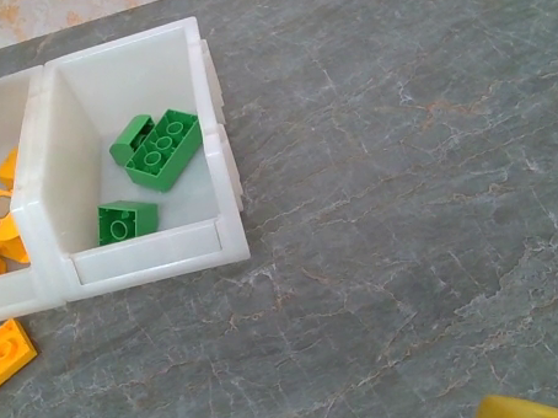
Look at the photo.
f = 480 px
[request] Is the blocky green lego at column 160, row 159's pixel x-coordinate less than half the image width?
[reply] yes
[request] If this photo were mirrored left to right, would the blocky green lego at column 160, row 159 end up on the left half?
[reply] no
